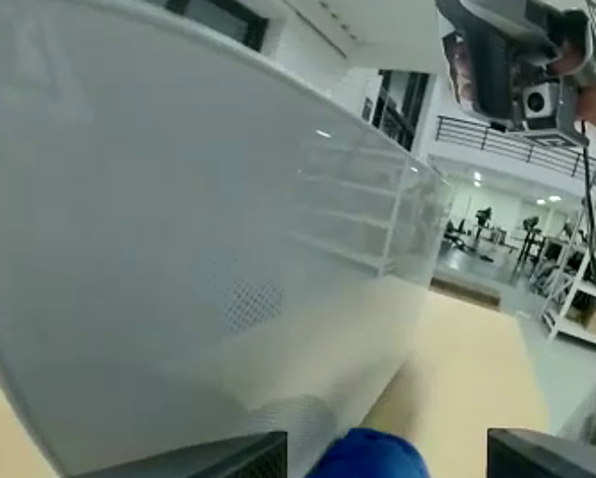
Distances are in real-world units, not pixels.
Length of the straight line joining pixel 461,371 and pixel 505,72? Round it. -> 16 inches
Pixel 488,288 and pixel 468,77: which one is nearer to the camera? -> pixel 468,77
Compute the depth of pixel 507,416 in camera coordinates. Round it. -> 9 inches
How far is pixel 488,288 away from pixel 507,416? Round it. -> 127 inches
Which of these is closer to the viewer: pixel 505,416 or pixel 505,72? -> pixel 505,72
